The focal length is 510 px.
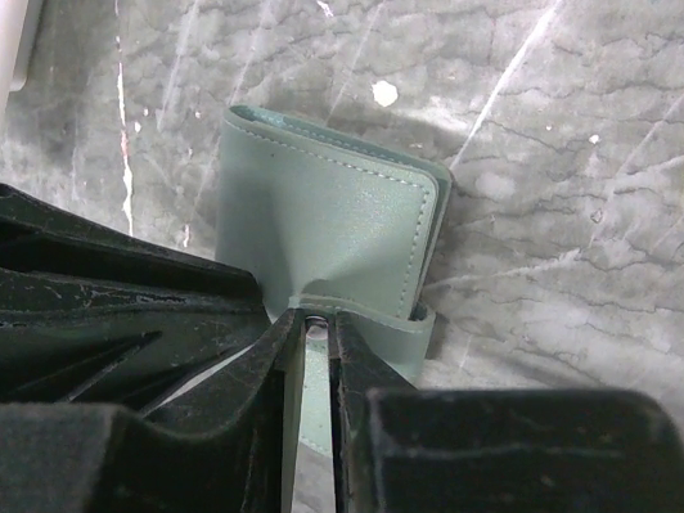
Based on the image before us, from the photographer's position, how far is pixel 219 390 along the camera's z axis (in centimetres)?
8.6

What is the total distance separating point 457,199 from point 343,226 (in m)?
0.032

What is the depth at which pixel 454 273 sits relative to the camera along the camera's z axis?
145 mm

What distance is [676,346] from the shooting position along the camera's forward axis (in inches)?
4.72

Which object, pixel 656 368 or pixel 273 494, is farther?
pixel 656 368

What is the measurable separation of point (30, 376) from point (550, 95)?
0.146 m

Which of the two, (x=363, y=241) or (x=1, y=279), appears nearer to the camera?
(x=1, y=279)

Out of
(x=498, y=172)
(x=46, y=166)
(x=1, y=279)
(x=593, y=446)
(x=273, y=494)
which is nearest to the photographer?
(x=593, y=446)

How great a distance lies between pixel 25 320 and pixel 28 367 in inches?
0.98

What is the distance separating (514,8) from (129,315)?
4.68 inches

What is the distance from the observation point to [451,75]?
129 mm

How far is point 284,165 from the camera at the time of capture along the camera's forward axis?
0.481 feet

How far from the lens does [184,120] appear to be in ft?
0.609

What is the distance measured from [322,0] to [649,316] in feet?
0.393

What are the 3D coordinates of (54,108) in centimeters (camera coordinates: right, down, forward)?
(-13.1, -6.8, 22.8)

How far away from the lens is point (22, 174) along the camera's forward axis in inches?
10.30

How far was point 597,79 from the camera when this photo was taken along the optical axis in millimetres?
113

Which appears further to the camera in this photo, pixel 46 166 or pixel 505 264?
pixel 46 166

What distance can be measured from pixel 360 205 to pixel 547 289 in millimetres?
54

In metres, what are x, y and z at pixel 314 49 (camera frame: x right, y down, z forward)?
(-0.008, -0.061, 0.148)

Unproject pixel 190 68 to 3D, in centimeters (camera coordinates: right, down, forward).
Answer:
(-5.3, -6.6, 17.7)

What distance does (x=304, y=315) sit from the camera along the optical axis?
146 mm

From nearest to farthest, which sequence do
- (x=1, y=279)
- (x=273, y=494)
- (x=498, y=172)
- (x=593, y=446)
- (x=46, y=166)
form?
(x=593, y=446) < (x=273, y=494) < (x=1, y=279) < (x=498, y=172) < (x=46, y=166)
